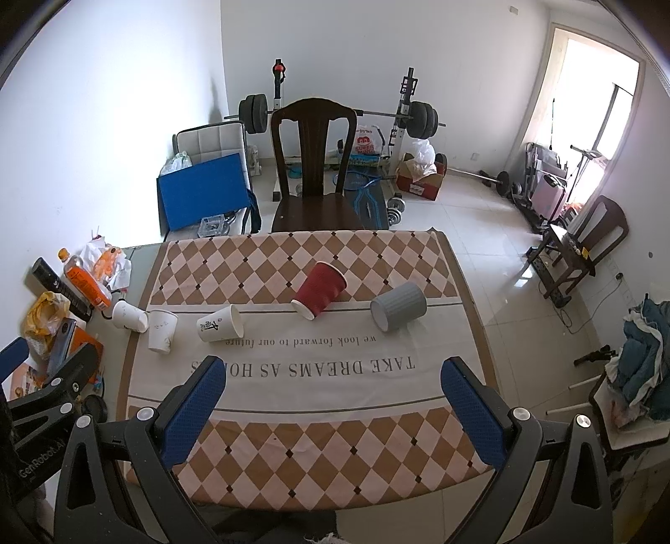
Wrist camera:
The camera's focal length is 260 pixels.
> Find the depth of the spot at (392, 108).
Roughly 1895 millimetres from the viewpoint.
> Camera-to-spot at (534, 172) range?
Close to 2005 millimetres.
> How far is the spot at (182, 237) from where the picture was taken?
The camera is 1099 millimetres from the spot at (182, 237).
> the spot at (275, 371) or the spot at (483, 147) nearer to camera
The spot at (275, 371), by the look of it.
> How far is the spot at (182, 237) from the spot at (392, 108)?
approx 2033 millimetres
> The spot at (184, 109) — depth?
1080 millimetres or so.
> how far away is the spot at (252, 274) from the camera in this shot
640 millimetres from the camera.
